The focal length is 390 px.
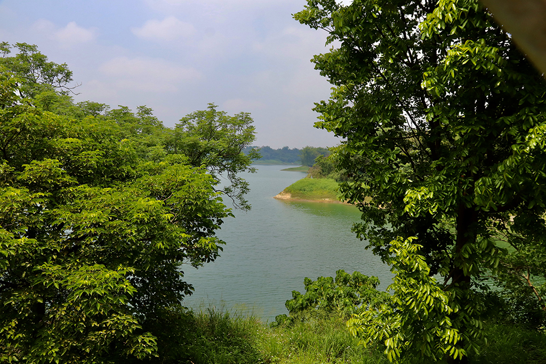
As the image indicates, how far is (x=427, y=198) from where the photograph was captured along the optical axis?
4.93 meters

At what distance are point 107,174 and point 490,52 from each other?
6272 millimetres

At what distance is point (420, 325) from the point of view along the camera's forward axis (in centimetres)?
512

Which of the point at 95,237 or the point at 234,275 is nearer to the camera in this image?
the point at 95,237

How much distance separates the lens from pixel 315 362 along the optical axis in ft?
24.1

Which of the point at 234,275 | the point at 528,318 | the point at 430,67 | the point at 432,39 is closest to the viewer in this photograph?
the point at 430,67

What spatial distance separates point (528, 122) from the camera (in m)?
4.09

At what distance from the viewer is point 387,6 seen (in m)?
5.64

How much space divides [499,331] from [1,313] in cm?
894

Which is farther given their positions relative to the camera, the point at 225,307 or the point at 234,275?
the point at 234,275

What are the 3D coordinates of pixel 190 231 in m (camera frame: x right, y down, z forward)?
(-1.48, 0.89, 7.03)

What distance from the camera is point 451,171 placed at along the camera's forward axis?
4.98 m

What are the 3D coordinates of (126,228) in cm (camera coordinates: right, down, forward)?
(-211, 67, 566)

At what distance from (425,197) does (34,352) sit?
5444 mm

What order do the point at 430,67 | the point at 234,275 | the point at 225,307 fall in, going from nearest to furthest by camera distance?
the point at 430,67, the point at 225,307, the point at 234,275

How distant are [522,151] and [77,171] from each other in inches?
256

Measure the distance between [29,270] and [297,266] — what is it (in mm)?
13026

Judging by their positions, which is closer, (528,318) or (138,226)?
(138,226)

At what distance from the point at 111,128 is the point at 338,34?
4.51m

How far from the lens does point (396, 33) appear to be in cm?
605

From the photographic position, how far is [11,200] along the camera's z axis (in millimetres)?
5203

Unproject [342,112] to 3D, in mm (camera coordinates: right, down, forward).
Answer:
(1087, -1091, 6199)

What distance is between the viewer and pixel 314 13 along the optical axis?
630cm
